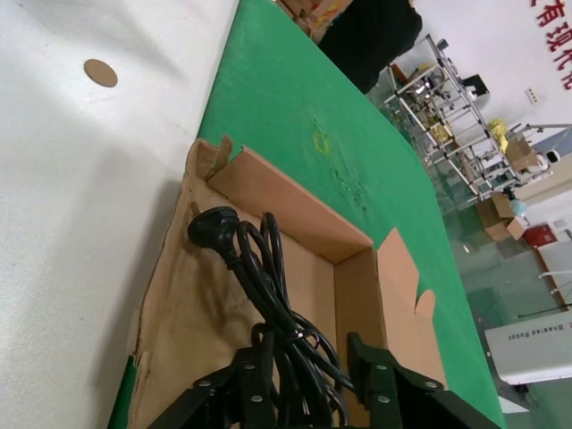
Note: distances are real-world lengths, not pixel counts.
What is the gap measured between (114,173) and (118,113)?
0.058 meters

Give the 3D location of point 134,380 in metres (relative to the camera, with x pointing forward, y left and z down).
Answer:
(0.193, 0.085, 0.091)

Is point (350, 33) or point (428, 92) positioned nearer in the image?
point (350, 33)

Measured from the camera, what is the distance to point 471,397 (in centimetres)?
49.0

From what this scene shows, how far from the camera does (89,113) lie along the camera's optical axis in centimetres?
25.3

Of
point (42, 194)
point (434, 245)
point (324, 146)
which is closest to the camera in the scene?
point (42, 194)

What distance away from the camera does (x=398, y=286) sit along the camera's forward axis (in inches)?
16.11

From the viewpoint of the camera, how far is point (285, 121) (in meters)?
0.451

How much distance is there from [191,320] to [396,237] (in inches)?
10.18

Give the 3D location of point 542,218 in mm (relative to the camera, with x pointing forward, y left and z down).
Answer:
(5771, -4234, 32)

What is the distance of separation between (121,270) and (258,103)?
274mm

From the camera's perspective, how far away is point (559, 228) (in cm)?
575.5

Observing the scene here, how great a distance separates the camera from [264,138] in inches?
15.71

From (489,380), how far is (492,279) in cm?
390.7

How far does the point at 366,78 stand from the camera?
2.059m

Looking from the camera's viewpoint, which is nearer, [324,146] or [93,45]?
[93,45]

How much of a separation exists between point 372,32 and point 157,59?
6.107ft

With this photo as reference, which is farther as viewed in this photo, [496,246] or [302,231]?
[496,246]

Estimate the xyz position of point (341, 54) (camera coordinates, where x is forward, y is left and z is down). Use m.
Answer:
(1.986, -0.307, -0.927)

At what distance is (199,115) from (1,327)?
0.785 ft

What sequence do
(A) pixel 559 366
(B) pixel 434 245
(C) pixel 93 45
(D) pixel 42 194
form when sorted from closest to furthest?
1. (D) pixel 42 194
2. (C) pixel 93 45
3. (B) pixel 434 245
4. (A) pixel 559 366

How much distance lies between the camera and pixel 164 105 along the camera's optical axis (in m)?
0.314

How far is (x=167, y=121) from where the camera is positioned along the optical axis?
308mm
